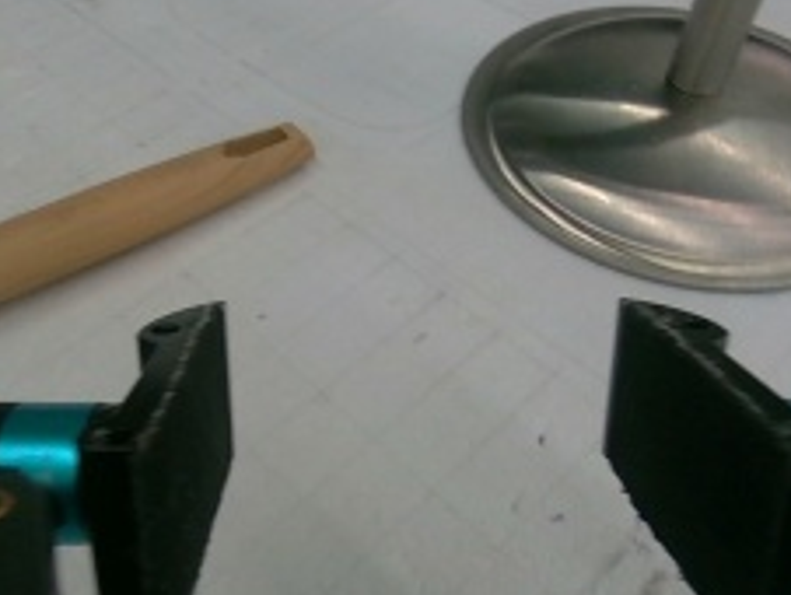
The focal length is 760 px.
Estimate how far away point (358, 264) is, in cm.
22.3
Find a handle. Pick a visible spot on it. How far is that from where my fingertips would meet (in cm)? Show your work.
Where the fingertips would meet: pixel (402, 372), depth ≈ 11.2 cm
Handle: pixel (15, 257), depth ≈ 20.5 cm
Ahead = object depth - fingertip depth = 20.5 - 11.2 = 9.3 cm
Right of the fingertips ≈ -9.7 cm
Down from the fingertips ≈ -2.6 cm
Total distance = √(ahead² + right² + down²) = √(9.3² + (-9.7)² + (-2.6)²) = 13.7 cm
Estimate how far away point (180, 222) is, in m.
0.228
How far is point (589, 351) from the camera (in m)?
0.202
